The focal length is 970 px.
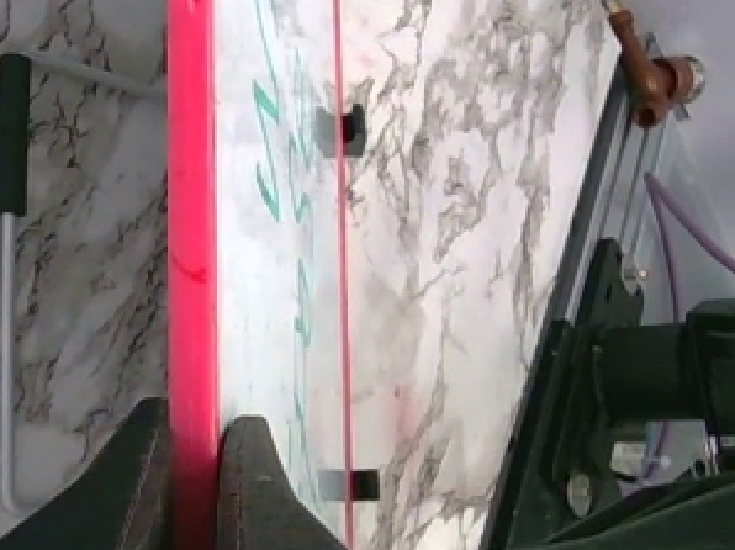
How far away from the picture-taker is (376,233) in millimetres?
477

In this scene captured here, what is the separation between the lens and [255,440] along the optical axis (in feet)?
0.42

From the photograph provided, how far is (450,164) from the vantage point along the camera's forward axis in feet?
1.79

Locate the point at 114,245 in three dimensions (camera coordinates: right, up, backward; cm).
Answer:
(-9.0, 1.1, -33.7)

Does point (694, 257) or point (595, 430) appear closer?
point (595, 430)

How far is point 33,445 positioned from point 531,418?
35.1cm

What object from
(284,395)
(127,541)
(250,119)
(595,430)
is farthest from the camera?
(595,430)

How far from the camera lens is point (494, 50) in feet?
2.00

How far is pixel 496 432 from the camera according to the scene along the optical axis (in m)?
0.55

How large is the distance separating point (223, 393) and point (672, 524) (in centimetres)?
20.1

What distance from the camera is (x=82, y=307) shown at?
32.2 cm

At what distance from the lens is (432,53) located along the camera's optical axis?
0.55 m

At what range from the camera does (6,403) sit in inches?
11.46

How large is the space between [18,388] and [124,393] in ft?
0.15

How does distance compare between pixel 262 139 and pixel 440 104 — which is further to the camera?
pixel 440 104

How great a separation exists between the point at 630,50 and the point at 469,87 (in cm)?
26.0

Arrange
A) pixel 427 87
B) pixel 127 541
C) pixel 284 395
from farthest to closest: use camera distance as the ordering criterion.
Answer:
1. pixel 427 87
2. pixel 284 395
3. pixel 127 541

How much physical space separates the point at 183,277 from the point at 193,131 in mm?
20

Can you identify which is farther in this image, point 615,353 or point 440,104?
point 615,353

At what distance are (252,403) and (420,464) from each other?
13.58 inches

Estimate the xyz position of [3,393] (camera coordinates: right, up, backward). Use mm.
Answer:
(-114, -37, -291)

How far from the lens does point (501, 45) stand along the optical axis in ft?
2.02

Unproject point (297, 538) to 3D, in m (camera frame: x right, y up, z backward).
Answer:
(-0.007, -0.026, -0.093)
